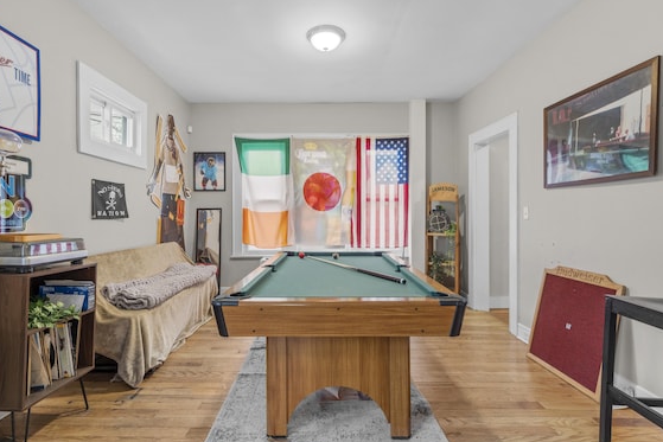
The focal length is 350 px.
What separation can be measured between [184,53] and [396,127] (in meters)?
2.72

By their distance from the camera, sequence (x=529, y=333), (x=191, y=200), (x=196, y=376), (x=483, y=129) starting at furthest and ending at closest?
(x=191, y=200) > (x=483, y=129) > (x=529, y=333) > (x=196, y=376)

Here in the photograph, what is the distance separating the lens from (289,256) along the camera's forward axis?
321 cm

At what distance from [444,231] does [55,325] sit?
3774 mm

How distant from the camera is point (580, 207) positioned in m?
2.51

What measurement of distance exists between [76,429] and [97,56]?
2.65 m

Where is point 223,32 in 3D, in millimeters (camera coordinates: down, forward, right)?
(-1546, 2828, -887)

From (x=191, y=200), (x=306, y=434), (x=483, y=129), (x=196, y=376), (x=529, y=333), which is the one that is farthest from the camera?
(x=191, y=200)

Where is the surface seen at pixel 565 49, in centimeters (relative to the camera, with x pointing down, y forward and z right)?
(-128, 262, 173)

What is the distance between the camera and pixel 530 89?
305 centimetres

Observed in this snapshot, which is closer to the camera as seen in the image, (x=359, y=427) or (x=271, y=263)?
(x=359, y=427)

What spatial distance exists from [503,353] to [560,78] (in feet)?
7.22

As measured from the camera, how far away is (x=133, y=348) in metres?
2.32

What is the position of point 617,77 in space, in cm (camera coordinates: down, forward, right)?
(-88, 216, 174)

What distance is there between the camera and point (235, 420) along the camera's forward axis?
191cm

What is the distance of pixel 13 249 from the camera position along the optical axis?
64.5 inches

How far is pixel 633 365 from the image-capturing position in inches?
83.7

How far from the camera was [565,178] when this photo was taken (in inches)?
104

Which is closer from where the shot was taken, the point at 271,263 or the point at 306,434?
the point at 306,434

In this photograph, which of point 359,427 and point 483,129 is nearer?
point 359,427

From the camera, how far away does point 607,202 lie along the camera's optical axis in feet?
7.48

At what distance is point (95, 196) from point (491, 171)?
13.8 feet

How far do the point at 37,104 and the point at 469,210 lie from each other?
410cm
